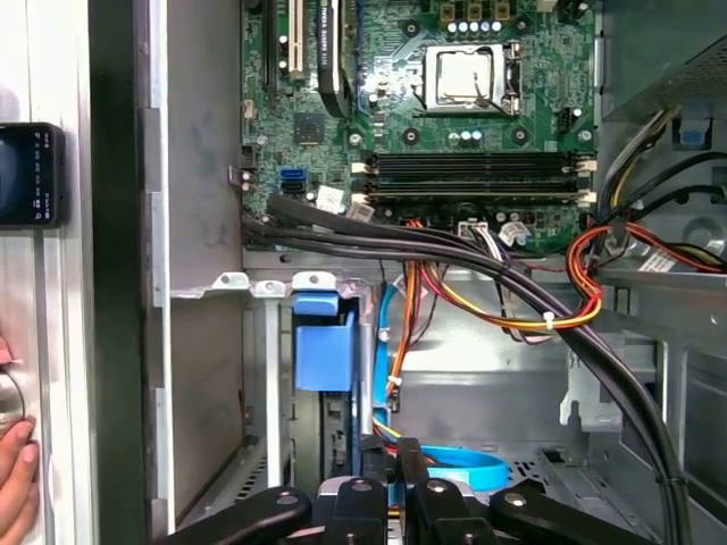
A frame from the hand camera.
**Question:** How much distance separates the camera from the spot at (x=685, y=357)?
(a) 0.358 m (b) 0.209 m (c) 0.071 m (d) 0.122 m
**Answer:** (b) 0.209 m

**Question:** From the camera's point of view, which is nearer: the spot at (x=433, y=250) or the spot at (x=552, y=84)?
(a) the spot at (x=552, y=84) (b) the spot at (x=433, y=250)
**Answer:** (b) the spot at (x=433, y=250)

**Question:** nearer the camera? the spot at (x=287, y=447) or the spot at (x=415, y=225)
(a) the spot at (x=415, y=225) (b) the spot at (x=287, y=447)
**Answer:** (b) the spot at (x=287, y=447)

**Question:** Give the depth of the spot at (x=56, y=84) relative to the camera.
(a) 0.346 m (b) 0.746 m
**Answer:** (a) 0.346 m

